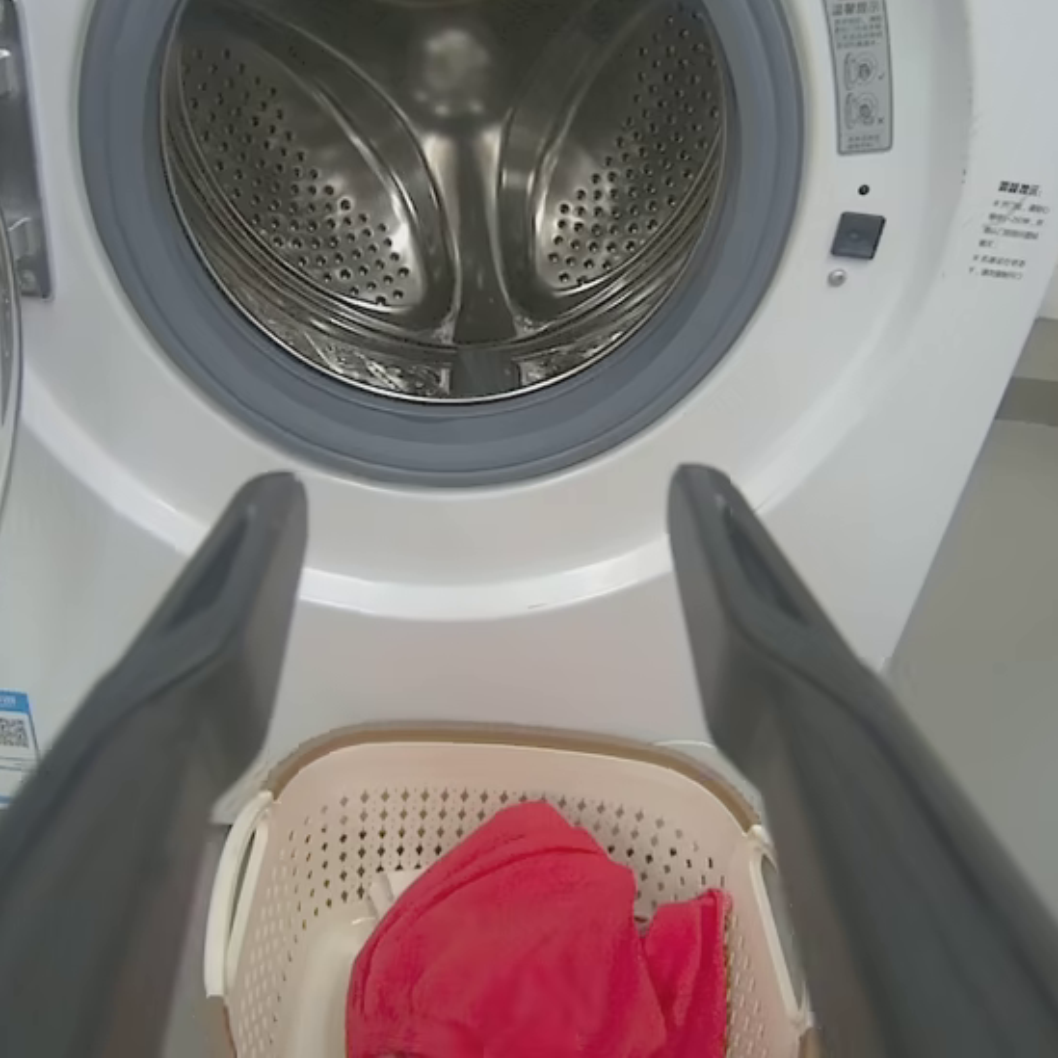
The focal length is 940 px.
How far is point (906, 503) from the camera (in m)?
0.53
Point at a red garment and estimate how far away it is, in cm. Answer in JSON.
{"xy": [513, 968], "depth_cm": 48.7}
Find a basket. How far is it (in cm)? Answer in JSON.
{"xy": [376, 800], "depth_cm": 60.5}
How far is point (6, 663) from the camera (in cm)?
58.0
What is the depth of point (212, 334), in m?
0.50
